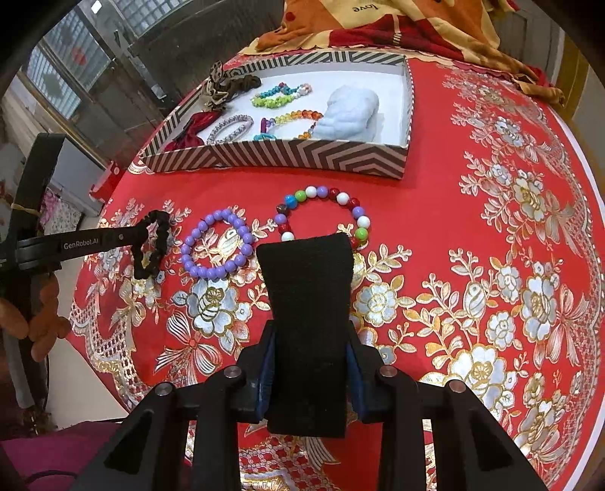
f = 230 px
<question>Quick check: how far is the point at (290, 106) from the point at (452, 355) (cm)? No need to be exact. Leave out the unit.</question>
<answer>30</answer>
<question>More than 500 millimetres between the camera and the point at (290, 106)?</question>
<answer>no</answer>
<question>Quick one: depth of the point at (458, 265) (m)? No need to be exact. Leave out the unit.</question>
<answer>0.14</answer>
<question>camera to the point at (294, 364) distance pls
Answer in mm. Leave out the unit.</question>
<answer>104</answer>
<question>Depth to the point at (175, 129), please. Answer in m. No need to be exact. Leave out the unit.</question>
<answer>0.27</answer>
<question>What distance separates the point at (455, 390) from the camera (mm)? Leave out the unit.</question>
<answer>62</answer>
